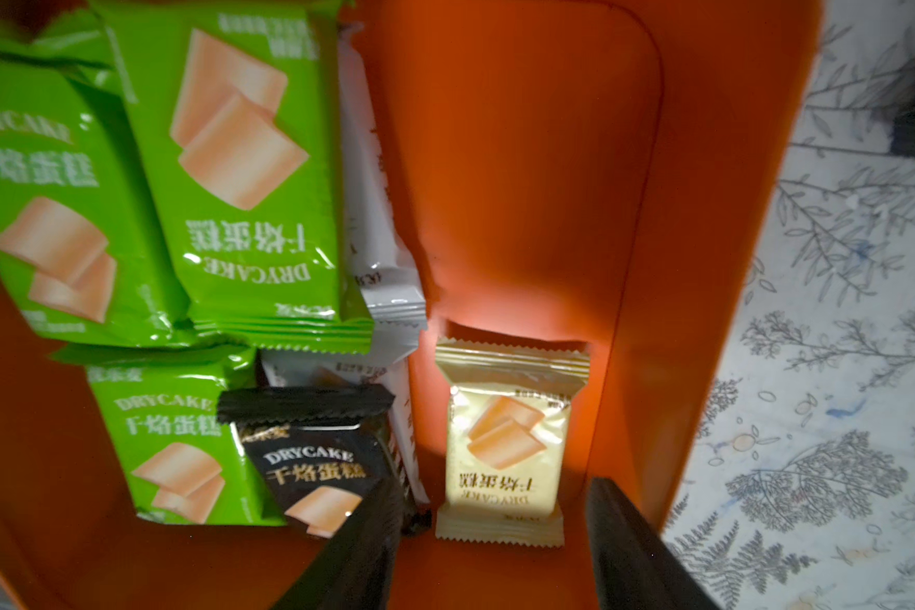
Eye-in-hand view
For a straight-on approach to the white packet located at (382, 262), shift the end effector 0.03 m to the left and 0.05 m up.
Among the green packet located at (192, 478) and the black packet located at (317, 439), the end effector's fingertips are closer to the black packet.
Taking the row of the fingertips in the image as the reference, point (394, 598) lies below it.
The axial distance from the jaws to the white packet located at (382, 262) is 0.04 m.
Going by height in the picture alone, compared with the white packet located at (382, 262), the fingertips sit lower.
